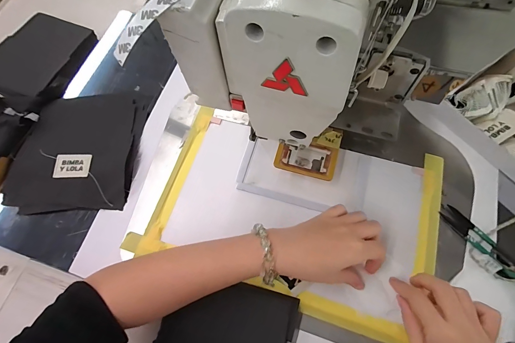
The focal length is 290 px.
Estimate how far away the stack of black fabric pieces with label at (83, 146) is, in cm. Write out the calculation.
Endpoints: (3, 204), (145, 97)
Actual size ≈ 27.3 cm
Apparent size = √((145 − 3)² + (204 − 97)²) = 178 px
Distance from the camera = focal length × actual size ÷ apparent size = 290 × 27.3 ÷ 178 = 44.5 cm
